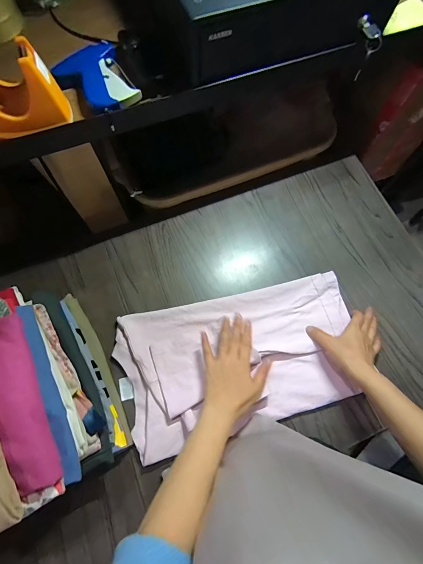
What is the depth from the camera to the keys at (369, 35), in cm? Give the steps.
Edge pixels: (365, 13), (376, 52)
Actual size across the line of sight ≈ 5.9 cm
Size in pixels = √((376 − 365)² + (52 − 13)²) = 41 px
Focal length ≈ 290 px
Distance from the camera = focal length × actual size ÷ size in pixels = 290 × 5.9 ÷ 41 = 41.7 cm
